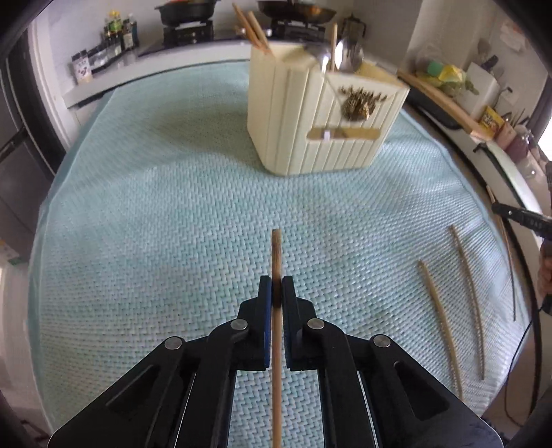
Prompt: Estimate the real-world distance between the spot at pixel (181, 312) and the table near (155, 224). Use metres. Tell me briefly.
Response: Just about 0.091 m.

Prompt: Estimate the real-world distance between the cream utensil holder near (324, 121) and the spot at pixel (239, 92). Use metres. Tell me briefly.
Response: Just about 0.256 m.

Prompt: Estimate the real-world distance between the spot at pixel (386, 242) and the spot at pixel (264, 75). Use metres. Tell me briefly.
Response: Just about 0.209 m.

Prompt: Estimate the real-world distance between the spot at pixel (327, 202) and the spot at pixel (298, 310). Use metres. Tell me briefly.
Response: Just about 0.156 m.

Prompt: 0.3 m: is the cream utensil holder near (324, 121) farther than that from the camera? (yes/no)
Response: No.

